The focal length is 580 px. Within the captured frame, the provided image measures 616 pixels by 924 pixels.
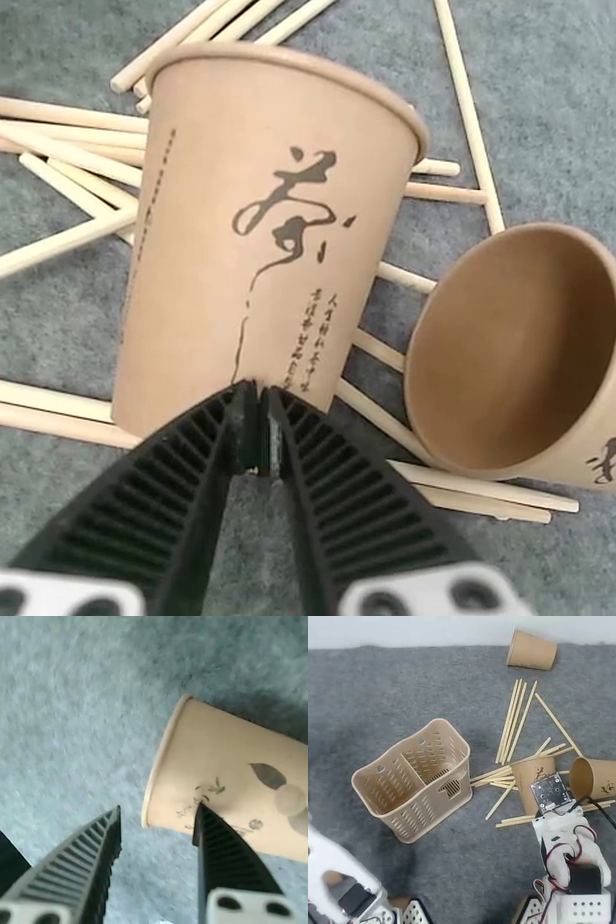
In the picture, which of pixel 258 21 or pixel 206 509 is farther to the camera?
pixel 258 21

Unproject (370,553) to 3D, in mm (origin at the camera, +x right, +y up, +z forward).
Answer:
(9, -35, 83)

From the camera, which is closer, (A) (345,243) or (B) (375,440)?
(A) (345,243)

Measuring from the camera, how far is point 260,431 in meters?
0.124

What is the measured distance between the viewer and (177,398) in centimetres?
13.5

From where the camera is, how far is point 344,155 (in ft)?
0.418

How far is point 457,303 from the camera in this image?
0.197m

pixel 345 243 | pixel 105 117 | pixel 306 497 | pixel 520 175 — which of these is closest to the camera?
pixel 306 497

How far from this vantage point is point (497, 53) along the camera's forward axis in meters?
0.263

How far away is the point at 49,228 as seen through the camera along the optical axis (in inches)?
6.76

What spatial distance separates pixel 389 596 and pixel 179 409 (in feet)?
0.248

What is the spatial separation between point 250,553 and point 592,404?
0.097 meters

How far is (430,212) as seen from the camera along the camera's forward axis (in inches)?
8.80

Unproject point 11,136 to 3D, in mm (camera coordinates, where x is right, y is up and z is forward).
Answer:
(-87, 51, 170)

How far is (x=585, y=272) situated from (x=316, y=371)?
0.081 meters

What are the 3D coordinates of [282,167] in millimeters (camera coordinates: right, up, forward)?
(-5, 30, 124)

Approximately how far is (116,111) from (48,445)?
108 millimetres

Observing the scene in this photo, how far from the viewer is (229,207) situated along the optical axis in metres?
0.125

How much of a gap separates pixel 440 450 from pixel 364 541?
0.097m

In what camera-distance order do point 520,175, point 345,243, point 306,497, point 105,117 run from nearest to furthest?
1. point 306,497
2. point 345,243
3. point 105,117
4. point 520,175

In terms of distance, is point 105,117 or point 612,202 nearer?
point 105,117

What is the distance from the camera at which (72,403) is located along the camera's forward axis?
0.510 feet
